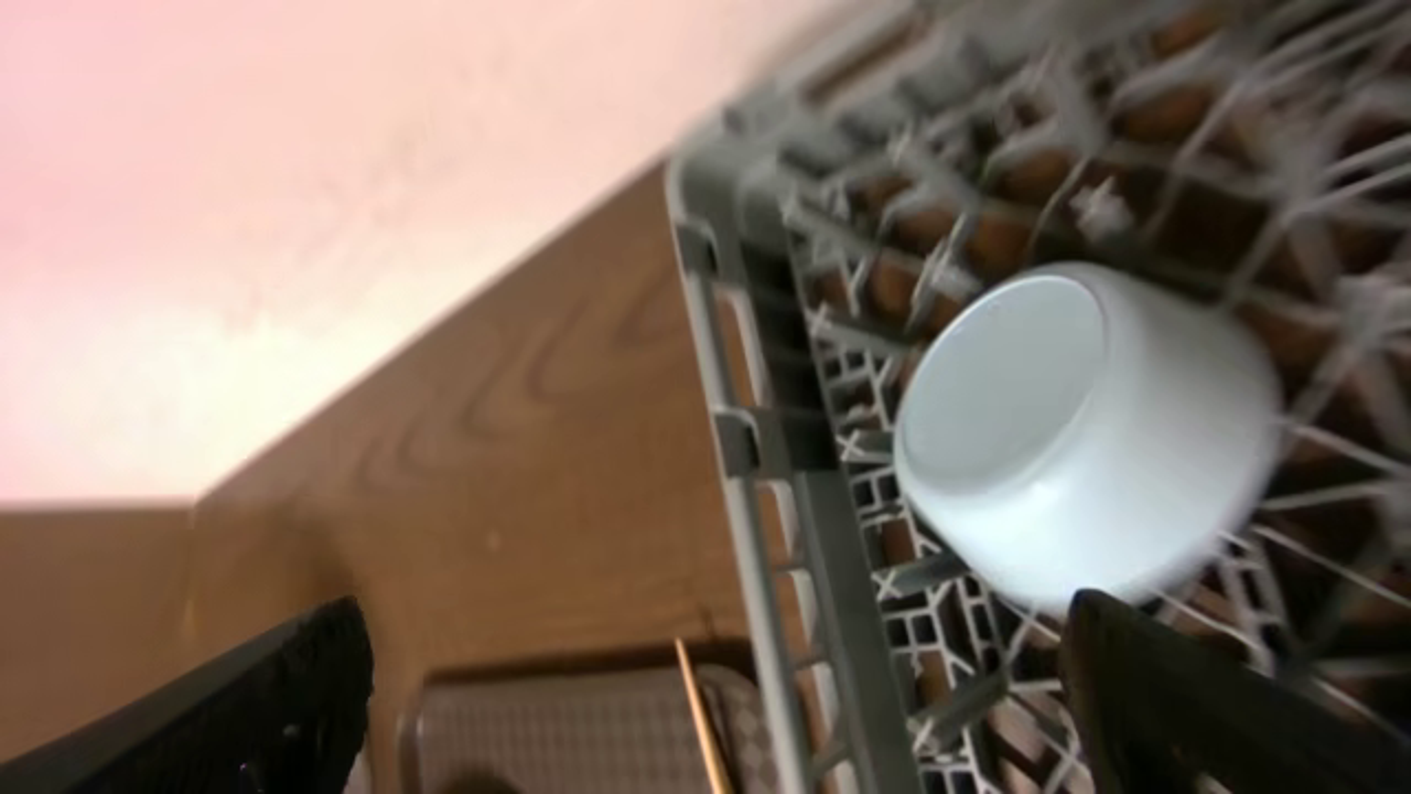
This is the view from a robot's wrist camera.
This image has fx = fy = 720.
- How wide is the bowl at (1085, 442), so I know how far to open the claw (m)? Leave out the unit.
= 0.110
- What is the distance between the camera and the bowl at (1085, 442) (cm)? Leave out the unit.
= 20.2
